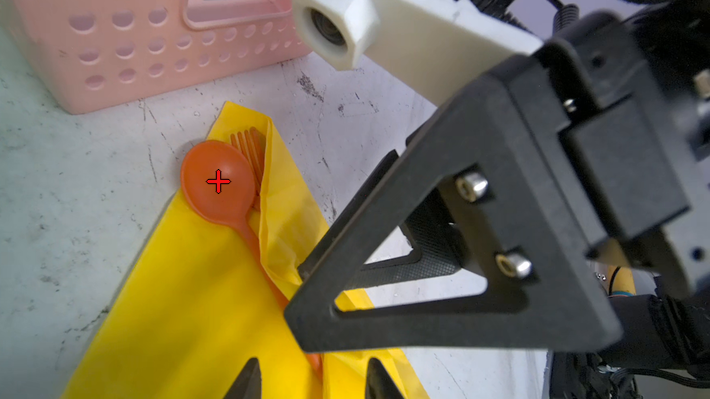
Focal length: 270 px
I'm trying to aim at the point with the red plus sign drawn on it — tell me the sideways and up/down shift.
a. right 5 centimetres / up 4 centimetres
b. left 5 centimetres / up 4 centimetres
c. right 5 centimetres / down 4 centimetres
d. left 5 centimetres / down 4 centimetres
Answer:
b. left 5 centimetres / up 4 centimetres
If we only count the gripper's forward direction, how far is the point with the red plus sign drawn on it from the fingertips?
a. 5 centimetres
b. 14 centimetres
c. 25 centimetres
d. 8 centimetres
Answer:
d. 8 centimetres
